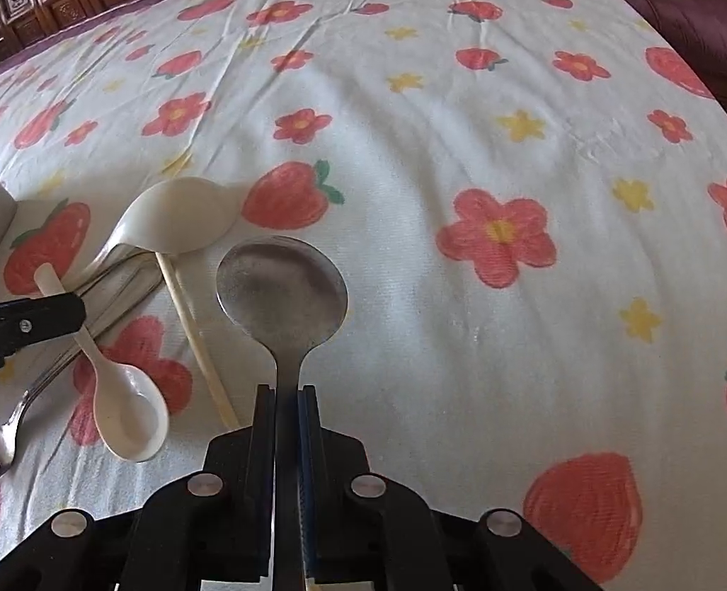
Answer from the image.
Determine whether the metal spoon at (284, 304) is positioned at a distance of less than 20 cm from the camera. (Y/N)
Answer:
Y
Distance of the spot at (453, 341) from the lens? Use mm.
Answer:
168 mm
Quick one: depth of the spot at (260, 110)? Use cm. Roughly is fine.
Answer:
27 cm
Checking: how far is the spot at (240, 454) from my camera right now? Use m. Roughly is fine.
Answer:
0.09 m
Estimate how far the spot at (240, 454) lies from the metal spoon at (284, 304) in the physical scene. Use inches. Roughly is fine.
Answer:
2 in
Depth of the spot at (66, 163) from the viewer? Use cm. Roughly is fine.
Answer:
28 cm
